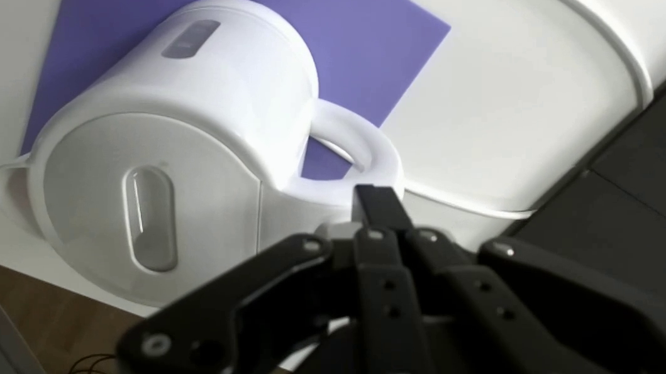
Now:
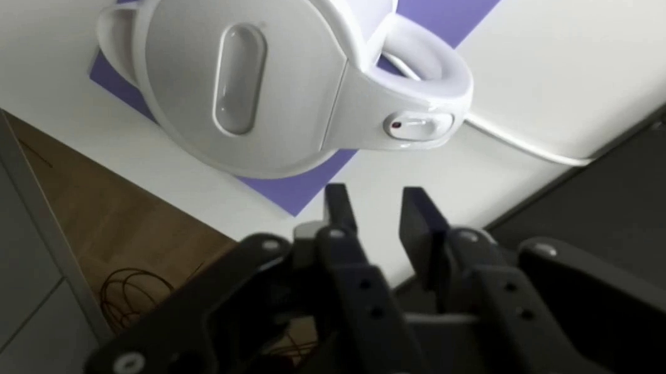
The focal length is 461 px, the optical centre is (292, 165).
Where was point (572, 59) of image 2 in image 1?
[495, 120]
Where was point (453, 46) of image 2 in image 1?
[378, 125]
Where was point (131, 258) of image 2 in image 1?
[95, 344]
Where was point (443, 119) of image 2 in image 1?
hidden
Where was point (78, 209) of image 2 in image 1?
[30, 301]
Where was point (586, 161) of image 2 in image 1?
[527, 214]
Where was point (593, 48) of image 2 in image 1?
[512, 107]
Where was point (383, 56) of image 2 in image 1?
[313, 141]
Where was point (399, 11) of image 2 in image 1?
[321, 96]
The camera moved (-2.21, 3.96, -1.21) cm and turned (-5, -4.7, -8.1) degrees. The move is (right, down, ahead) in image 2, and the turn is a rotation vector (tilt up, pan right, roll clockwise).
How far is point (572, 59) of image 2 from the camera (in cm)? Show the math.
Same point in image 1: (495, 120)
Lens distortion: small
With the camera's turn undone = (495, 120) rotated by (5, 4.7, 8.1) degrees = (552, 110)
Shift in y = 110 - 59 = 51 px
Pixels from centre = 110 - 165 = -55 px
Depth = (focal length * move down - pixels from centre * move ahead) / shift = (461 * 3.96 - (-55) * (-1.21)) / 51 = (1825.56 - 66.55) / 51 = 1759.01 / 51 = 34.5 cm
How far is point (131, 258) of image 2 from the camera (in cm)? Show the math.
Same point in image 1: (95, 344)
Lens distortion: small
With the camera's turn undone = (95, 344) rotated by (5, 4.7, 8.1) degrees = (124, 269)
Shift in y = 269 - 258 = 11 px
Pixels from centre = 269 - 165 = 104 px
Depth = (focal length * move down - pixels from centre * move ahead) / shift = (461 * 3.96 - 104 * (-1.21)) / 11 = (1825.56 - (-125.84)) / 11 = 1951.4 / 11 = 177.4 cm
